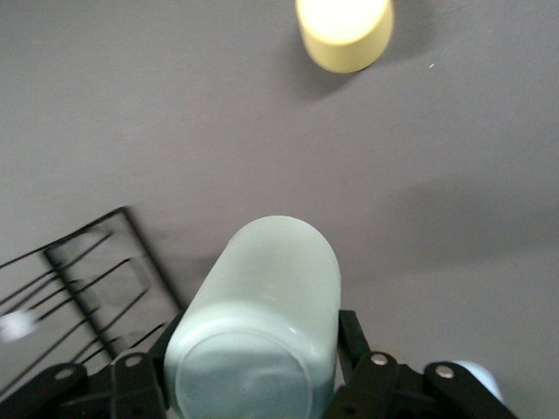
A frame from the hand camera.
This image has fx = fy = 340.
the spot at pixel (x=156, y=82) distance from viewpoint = 0.33 m
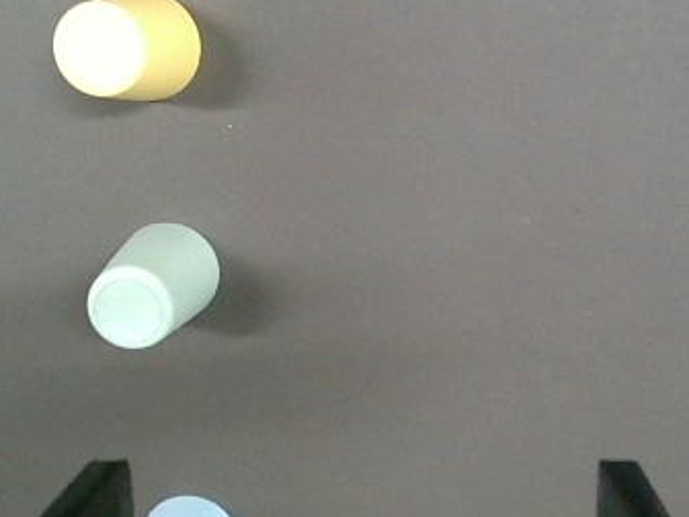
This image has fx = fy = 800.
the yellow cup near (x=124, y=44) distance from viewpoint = 0.48 m
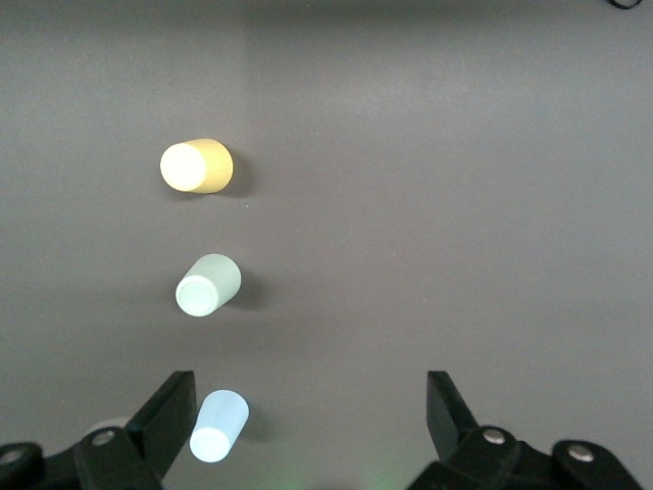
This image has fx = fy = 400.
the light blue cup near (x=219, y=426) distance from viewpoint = 0.56 m
